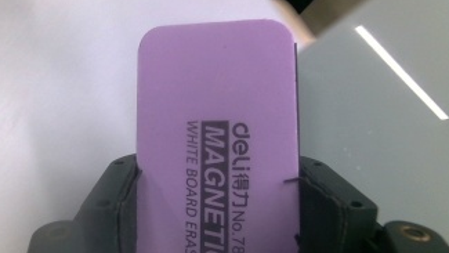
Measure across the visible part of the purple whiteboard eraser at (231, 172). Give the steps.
Actual size ~ 4.1 cm
Opposite edges: (142, 172), (297, 172)
Apparent size = 297 - 142 = 155 px
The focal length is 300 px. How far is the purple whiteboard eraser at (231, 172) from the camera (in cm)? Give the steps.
Depth = focal length * actual size / apparent size = 300 * 4.1 / 155 = 7.9 cm
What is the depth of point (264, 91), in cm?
8.0
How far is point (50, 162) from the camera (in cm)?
15.3
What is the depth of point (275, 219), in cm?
7.6
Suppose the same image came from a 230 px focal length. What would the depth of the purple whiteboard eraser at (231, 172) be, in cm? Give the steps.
Depth = focal length * actual size / apparent size = 230 * 4.1 / 155 = 6.1 cm
